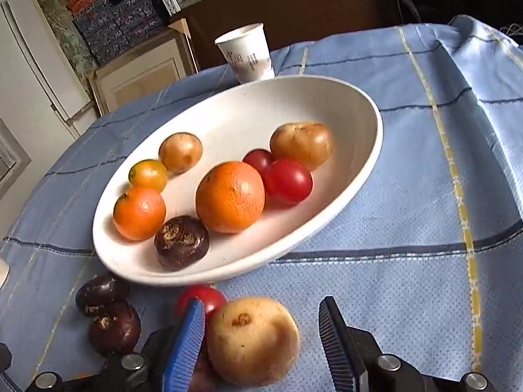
What gripper opening do I need for the cherry tomato located at column 286, row 181?

3.1 cm

Which object, the red tomato located at column 212, row 297 or the paper cup located at column 245, row 49, has more distance to the camera?

the paper cup

What is the direct line distance between the red tomato located at column 212, row 297 and the white plate located at column 237, row 121?

22.0 cm

What's the z-distance of the white plate from the camera?

31.9 cm

Find the depth of the cherry tomato located at column 286, row 181.

19.0 cm

How far apart, point to point, are the paper cup located at column 245, row 49 and the cherry tomato located at column 286, row 181?

27.8 cm

